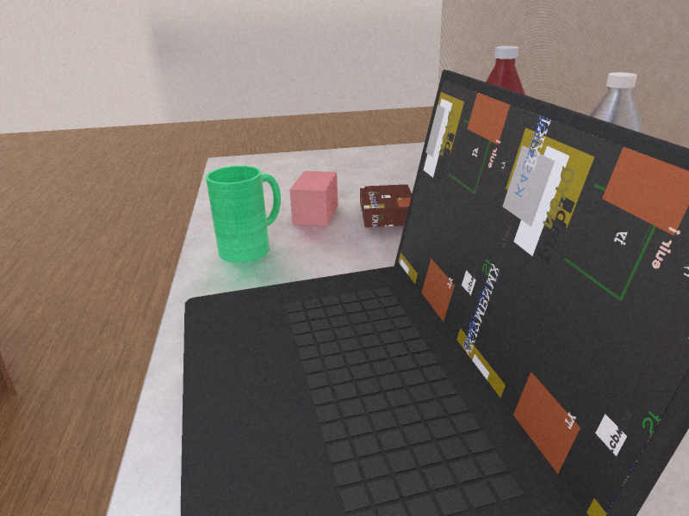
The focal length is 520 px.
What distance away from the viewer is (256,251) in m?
0.638

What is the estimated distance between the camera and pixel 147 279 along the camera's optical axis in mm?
2210

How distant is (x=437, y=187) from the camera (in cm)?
50.4

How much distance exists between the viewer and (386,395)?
0.409 metres

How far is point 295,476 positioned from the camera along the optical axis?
13.55 inches

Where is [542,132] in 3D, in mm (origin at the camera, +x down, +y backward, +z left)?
(-88, -360, -137)

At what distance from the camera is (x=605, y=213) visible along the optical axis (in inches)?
11.95

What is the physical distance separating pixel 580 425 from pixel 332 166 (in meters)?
0.719

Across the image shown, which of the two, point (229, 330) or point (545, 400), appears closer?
point (545, 400)

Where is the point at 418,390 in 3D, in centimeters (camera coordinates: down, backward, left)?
(10.5, -41.1, -5.9)

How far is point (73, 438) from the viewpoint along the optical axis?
1442 millimetres

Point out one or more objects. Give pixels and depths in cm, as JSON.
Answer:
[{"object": "mug", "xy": [241, 211], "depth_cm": 60.7}, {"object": "laptop", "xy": [464, 338], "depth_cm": 44.3}, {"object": "block", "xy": [313, 198], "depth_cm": 70.5}, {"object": "box", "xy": [385, 205], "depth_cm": 71.2}]

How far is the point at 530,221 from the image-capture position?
1.207ft

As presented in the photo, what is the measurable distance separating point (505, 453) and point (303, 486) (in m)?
0.139

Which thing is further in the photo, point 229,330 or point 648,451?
point 229,330

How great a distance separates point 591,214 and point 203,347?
33.6 cm

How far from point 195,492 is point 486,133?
0.344 m
